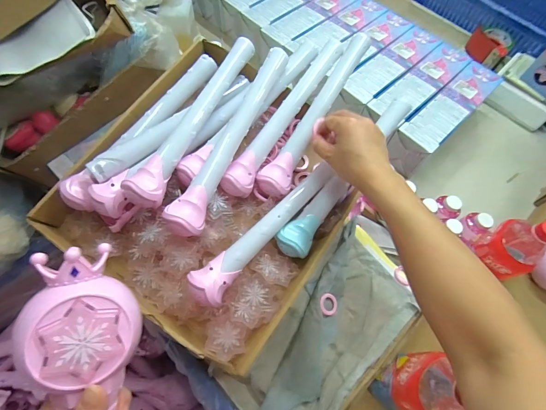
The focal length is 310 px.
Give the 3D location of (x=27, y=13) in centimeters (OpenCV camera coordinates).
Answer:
(-33.4, -26.0, 42.0)

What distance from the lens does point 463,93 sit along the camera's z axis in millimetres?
730

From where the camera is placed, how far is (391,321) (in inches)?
21.04

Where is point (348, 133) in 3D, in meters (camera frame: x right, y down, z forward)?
(0.092, -0.087, 0.373)

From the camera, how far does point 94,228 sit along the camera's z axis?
18.68 inches

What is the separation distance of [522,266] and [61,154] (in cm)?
80.6

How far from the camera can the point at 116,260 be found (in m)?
0.46

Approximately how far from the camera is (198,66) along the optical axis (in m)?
0.50

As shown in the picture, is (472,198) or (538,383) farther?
(472,198)

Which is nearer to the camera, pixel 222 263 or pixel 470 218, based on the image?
pixel 222 263

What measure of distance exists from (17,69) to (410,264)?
1.824ft

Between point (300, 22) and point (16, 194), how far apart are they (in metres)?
0.77

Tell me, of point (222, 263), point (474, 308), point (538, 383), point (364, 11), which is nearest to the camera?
point (538, 383)

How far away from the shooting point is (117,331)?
246 millimetres

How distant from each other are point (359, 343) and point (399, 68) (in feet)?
2.10

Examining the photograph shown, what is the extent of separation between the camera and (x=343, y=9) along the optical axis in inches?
33.89

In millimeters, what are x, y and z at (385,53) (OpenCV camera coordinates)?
(286, -385, 785)

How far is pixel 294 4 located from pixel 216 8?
234 millimetres

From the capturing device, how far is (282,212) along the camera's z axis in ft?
1.45

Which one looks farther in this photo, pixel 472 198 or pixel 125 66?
pixel 472 198

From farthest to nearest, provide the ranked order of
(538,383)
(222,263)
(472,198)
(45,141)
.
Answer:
(472,198) > (45,141) > (222,263) > (538,383)

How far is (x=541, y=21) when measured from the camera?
1073 mm

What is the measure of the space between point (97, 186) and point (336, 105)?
0.56m
